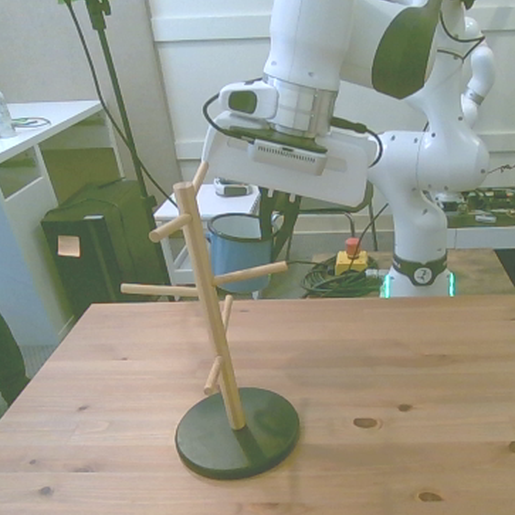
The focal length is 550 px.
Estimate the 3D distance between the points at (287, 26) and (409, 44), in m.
0.142
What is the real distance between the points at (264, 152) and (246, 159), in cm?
2.4
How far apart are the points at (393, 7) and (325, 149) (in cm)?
17.3
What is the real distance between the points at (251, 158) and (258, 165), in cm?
1.1
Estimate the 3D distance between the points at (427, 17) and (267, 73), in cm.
19.5
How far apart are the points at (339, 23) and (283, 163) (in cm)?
16.2
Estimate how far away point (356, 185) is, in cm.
66.8
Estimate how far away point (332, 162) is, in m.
0.657
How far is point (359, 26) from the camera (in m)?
0.620
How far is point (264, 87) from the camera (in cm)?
59.8
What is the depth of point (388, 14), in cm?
61.7
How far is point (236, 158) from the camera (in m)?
0.651
